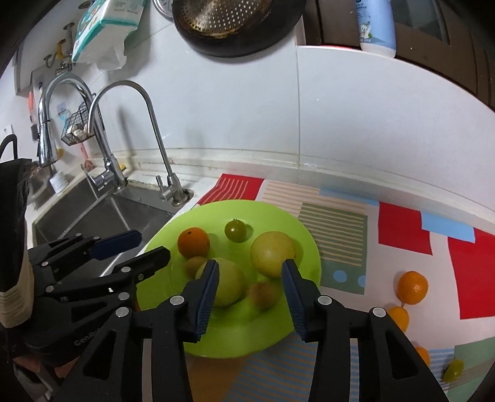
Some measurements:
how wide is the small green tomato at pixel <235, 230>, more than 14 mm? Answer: yep
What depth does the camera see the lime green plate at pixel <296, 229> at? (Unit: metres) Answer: about 0.232 m
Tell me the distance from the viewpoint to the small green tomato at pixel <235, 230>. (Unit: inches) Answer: about 9.2 in
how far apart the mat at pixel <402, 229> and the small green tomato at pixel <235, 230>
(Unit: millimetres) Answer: about 248 mm
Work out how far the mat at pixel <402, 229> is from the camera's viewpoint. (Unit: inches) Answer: about 8.6 in
